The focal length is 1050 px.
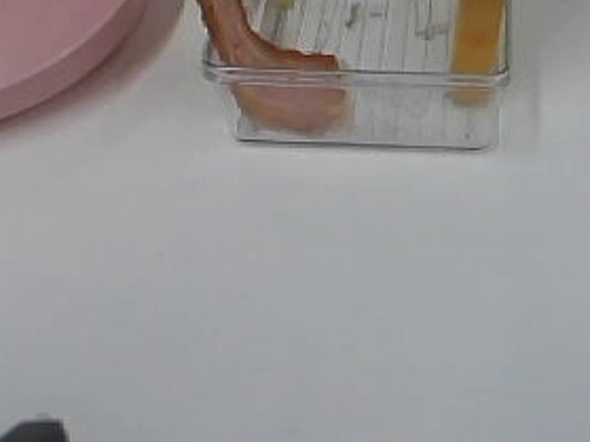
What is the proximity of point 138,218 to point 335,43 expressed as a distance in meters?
0.14

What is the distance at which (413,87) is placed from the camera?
451 millimetres

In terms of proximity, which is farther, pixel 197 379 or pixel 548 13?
pixel 548 13

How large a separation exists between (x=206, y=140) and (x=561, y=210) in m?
0.17

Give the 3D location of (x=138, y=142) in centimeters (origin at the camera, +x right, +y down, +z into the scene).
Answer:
(-7.2, -3.6, 49.5)

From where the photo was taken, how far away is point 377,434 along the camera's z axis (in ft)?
1.27

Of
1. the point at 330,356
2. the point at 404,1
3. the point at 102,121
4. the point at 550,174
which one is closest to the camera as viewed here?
the point at 330,356

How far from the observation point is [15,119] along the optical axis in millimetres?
510

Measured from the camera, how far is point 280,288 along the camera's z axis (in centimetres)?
43.3

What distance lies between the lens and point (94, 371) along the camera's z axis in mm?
416

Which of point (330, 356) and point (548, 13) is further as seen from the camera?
point (548, 13)

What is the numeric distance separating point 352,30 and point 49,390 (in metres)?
0.23

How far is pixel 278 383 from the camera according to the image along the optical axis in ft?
1.33

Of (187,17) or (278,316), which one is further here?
(187,17)

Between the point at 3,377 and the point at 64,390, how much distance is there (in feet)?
0.08

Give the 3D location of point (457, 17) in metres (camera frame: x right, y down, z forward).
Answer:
(0.070, -0.088, 0.451)

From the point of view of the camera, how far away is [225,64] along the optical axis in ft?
1.50

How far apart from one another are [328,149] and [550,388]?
15.4cm

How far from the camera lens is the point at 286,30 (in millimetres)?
534

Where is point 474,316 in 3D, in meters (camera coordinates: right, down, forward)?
(0.071, 0.038, 0.415)

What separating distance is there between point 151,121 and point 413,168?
0.13 meters

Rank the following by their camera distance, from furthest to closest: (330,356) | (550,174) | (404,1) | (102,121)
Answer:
(404,1), (102,121), (550,174), (330,356)

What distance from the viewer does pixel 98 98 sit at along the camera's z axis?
0.52 meters
